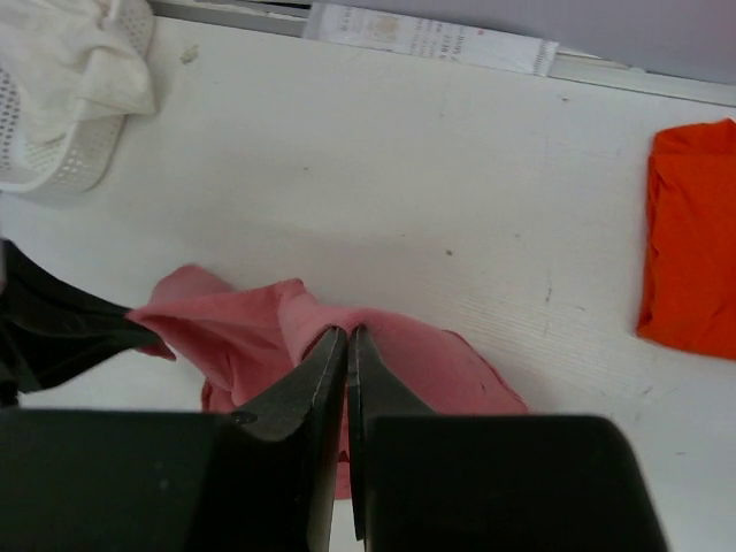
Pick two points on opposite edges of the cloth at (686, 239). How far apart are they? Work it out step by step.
Real span: about 21.6 cm
Endpoints: (686, 127), (686, 350)
Span in the image = 350 - 127 = 223 px
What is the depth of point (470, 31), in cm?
53.4
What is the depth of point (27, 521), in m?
0.03
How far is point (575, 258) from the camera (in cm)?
46.0
